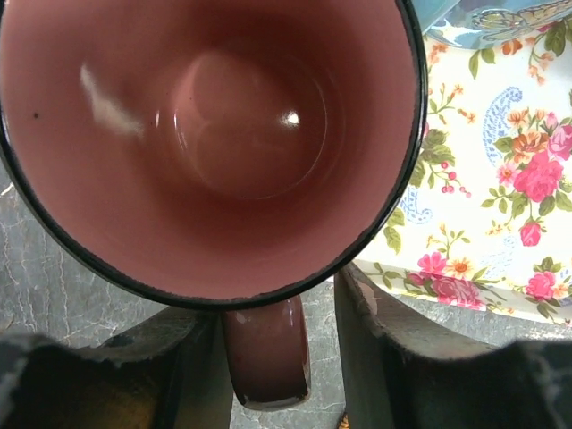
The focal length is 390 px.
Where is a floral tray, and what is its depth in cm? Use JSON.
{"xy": [508, 239], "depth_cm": 20.8}
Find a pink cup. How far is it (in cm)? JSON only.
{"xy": [209, 122], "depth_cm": 11.2}
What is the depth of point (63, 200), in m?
0.080
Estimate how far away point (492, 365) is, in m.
0.038
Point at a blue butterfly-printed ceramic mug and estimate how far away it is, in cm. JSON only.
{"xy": [472, 24], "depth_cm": 15.4}
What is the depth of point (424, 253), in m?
0.208
